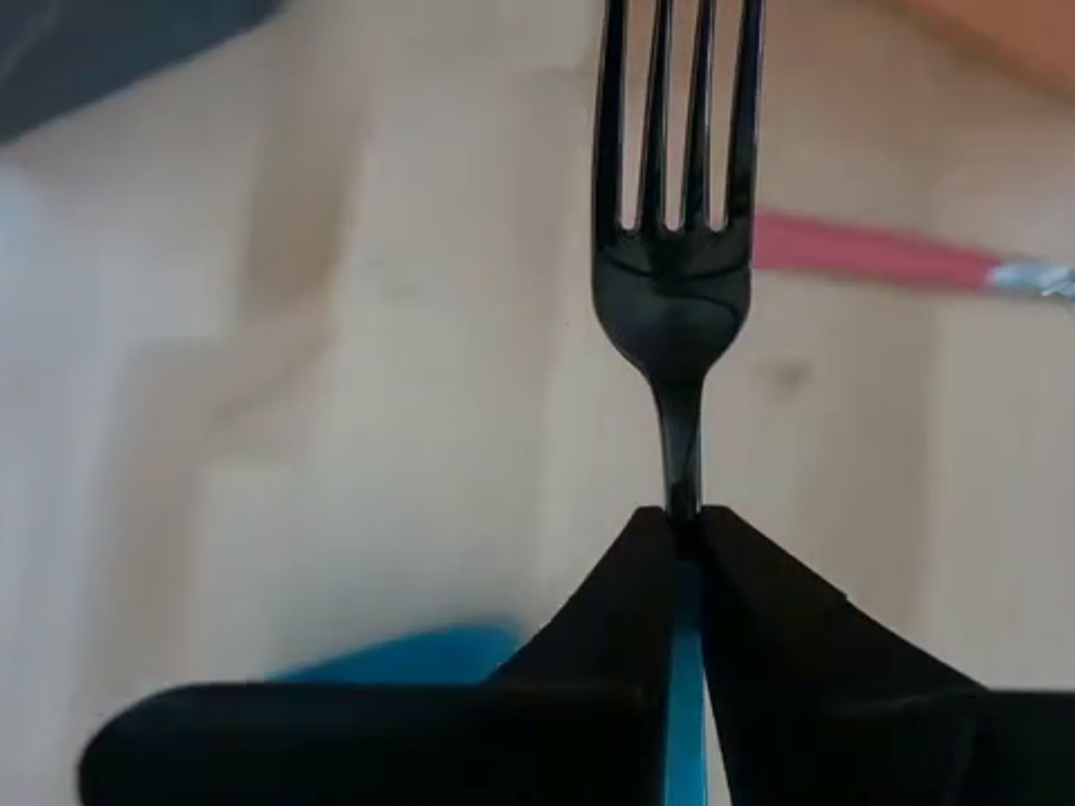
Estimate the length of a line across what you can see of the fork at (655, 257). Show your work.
Actual size ≈ 2.5 cm
Opposite edges: (591, 255), (750, 261)
Size in the image = √((750 - 591)² + (261 - 255)²) = 159 px
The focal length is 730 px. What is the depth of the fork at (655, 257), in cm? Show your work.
Depth = focal length × actual size / size in the image = 730 × 2.5 / 159 = 11.5 cm
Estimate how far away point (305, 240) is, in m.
0.298
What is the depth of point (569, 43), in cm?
29.1
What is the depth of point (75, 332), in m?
0.308
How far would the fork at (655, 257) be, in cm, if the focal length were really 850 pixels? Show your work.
Depth = focal length × actual size / size in the image = 850 × 2.5 / 159 = 13.4 cm
